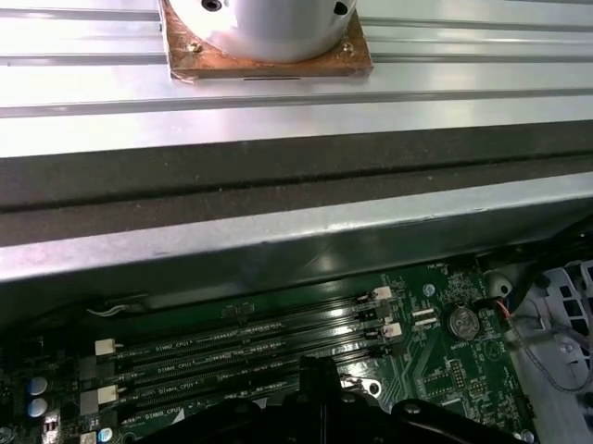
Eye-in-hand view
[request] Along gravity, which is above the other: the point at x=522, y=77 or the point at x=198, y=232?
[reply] The point at x=198, y=232 is higher.
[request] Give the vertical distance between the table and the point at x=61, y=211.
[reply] Its height is 17 centimeters.
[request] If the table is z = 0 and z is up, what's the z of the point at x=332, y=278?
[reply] It's 2 centimeters up.
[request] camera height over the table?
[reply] It's 22 centimeters up.
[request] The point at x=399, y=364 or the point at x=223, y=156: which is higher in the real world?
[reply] The point at x=223, y=156 is higher.
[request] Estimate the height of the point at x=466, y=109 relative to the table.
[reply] Its height is 0 centimeters.
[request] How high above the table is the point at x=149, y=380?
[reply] It's 2 centimeters up.
